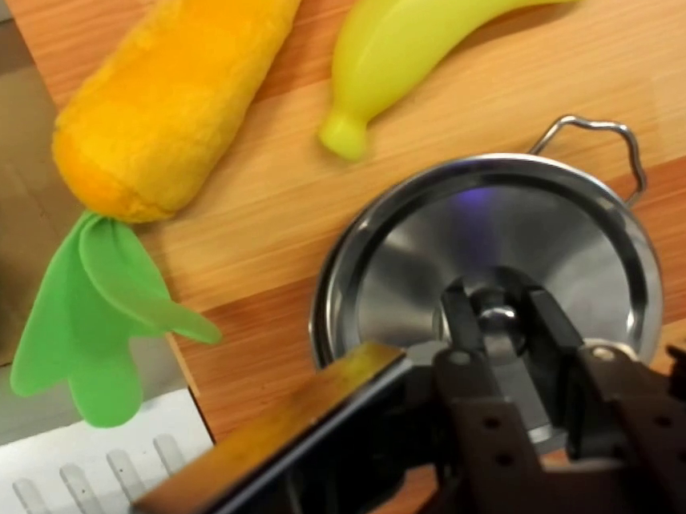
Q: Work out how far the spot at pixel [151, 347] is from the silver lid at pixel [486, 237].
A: Around 130 millimetres
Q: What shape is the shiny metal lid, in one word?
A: Round
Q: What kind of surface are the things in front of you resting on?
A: They are on a wooden surface with light and reddish-brown strips.
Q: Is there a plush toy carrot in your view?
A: Yes, an orange one with green leaves.
